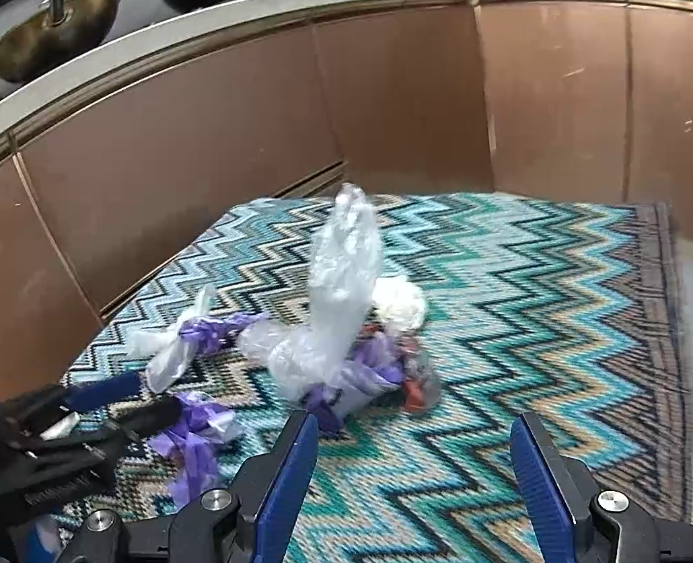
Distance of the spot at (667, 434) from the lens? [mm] The spot at (667, 434) has a depth from the camera of 178 millimeters.
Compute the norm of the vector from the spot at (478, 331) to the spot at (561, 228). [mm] The actual distance between the spot at (478, 331) and the spot at (561, 228) is close to 169 millimeters.
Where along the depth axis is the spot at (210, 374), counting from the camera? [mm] The range from the camera to the spot at (210, 374) is 344 millimeters.
